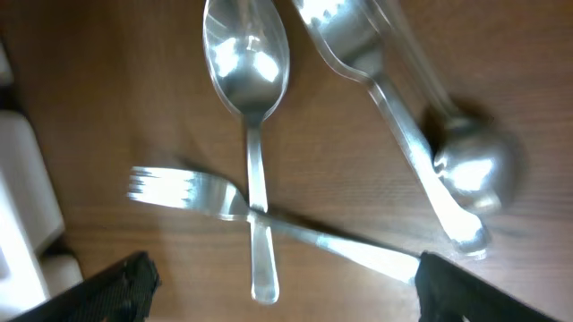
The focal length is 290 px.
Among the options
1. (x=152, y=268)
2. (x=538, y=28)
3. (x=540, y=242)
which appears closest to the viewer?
(x=152, y=268)

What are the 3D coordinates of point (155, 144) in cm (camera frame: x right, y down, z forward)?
(-8.1, -1.0, 18.2)

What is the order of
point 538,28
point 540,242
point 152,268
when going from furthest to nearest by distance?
point 540,242
point 538,28
point 152,268

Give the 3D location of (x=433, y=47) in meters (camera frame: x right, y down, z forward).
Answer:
(0.076, -0.057, 0.145)

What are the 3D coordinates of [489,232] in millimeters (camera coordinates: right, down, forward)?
(120, 42, 168)

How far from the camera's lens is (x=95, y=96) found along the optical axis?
178 millimetres

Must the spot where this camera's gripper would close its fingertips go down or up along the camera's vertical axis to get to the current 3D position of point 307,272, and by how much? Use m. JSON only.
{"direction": "down", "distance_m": 0.040}

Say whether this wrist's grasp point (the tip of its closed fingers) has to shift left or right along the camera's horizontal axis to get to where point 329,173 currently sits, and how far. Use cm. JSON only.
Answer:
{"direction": "right", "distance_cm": 2.7}

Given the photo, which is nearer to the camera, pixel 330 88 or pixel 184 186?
pixel 330 88

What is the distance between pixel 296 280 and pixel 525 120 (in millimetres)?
162

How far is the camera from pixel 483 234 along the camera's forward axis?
0.553 ft

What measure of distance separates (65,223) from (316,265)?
0.601ft

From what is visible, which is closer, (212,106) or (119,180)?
(212,106)

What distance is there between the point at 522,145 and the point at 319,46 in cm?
12.0

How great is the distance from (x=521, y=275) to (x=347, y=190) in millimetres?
116

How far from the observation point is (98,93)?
178 mm

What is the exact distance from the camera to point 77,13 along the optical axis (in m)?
0.165

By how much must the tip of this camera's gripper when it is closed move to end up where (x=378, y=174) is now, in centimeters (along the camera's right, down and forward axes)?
(5.5, -2.6, 7.3)

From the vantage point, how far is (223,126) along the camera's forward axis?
0.172m

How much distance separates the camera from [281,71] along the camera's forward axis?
6.24 inches

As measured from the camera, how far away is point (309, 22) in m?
0.149

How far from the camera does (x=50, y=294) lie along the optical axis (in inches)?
7.30

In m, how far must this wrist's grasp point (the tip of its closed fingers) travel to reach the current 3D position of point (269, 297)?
0.125

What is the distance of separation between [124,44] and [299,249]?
0.534 ft

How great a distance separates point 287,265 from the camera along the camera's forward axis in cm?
19.3

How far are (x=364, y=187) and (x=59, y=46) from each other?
20.1 centimetres

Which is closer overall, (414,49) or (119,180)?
(414,49)
